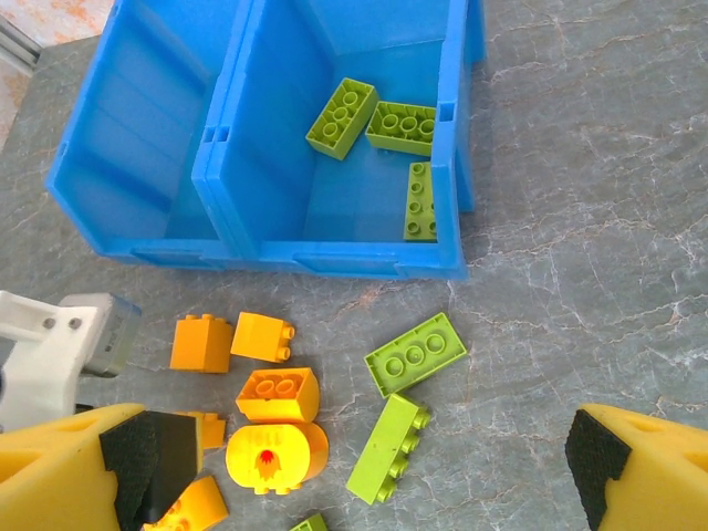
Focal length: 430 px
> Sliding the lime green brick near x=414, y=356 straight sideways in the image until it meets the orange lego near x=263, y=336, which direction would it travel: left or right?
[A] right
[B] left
[B] left
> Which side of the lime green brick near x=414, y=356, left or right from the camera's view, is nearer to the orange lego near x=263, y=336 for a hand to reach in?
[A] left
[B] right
[A] left
